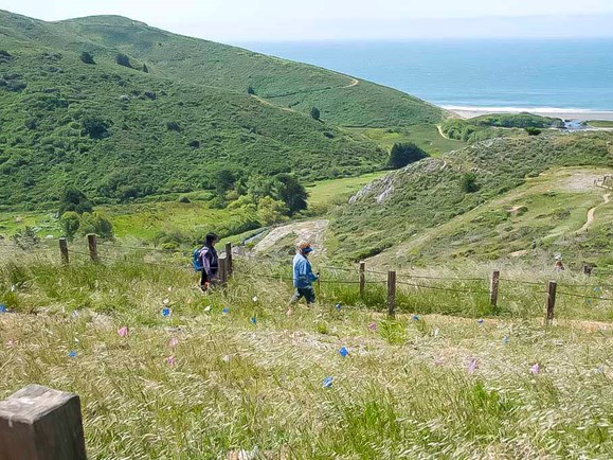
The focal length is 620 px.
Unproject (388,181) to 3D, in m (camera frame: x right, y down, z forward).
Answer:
(7.49, -4.42, 56.99)

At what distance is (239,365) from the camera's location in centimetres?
455

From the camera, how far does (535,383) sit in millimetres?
3494

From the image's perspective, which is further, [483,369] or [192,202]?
[192,202]

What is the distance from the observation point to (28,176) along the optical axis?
7720cm

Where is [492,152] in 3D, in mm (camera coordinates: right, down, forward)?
(15900, -6638, 52852)

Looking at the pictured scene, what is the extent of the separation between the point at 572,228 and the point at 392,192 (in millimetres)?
25745

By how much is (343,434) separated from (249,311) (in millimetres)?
5442

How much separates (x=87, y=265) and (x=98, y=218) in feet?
186

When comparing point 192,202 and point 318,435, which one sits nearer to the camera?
point 318,435

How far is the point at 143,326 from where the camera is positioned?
6638 millimetres

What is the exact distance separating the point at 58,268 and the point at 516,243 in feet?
77.3

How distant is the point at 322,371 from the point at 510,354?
1.79m

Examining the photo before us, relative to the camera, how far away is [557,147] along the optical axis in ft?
162

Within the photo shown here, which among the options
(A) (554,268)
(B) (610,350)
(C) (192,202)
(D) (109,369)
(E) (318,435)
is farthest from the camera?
(C) (192,202)

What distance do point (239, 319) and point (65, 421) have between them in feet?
19.0

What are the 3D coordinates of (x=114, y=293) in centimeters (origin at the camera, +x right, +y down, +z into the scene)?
(-253, 83, 824)

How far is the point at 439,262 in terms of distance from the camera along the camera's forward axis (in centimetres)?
2509

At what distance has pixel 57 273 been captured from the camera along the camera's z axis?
9.11 m

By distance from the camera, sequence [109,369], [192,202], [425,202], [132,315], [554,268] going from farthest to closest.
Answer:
[192,202] > [425,202] > [554,268] > [132,315] > [109,369]

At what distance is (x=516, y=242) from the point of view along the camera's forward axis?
29.0m

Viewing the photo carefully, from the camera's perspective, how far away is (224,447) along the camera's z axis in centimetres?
298

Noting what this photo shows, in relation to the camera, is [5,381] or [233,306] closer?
[5,381]
